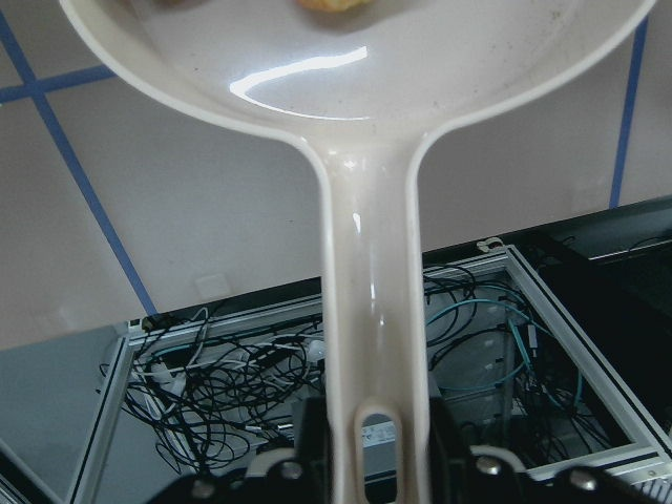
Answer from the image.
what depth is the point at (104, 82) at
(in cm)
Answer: 38.8
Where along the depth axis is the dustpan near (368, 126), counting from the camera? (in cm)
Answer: 16.6
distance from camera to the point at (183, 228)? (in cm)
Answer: 47.3
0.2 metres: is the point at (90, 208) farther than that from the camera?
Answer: Yes.
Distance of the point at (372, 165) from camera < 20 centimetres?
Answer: Yes.
